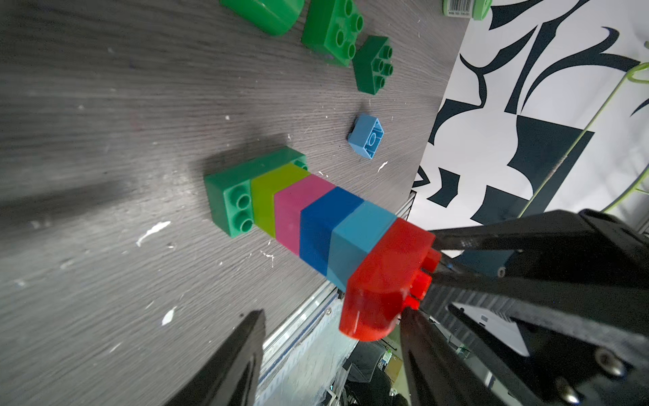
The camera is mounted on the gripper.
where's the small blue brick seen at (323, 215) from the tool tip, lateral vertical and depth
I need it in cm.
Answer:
left 0.3, up 3.3, forward 2.8
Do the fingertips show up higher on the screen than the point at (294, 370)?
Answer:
yes
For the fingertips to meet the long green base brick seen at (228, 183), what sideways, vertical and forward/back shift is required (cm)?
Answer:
left 5.4, up 3.9, forward 4.8
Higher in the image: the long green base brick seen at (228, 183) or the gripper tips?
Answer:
the long green base brick seen at (228, 183)
